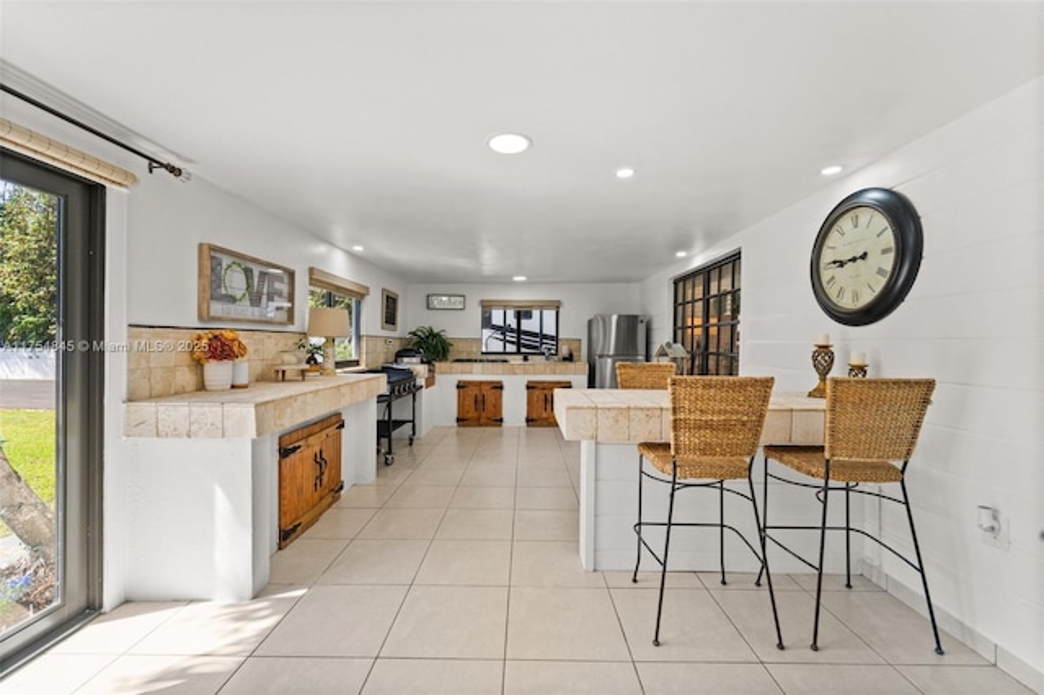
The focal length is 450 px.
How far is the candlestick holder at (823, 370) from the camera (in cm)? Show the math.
Edge pixels: (823, 343), (820, 398)
Real span ≈ 30.4 cm
Apparent span = sqrt((823 - 820)^2 + (398 - 343)^2) = 55 px
Distance = focal length * real span / apparent span = 450 * 30.4 / 55 = 248.7 cm
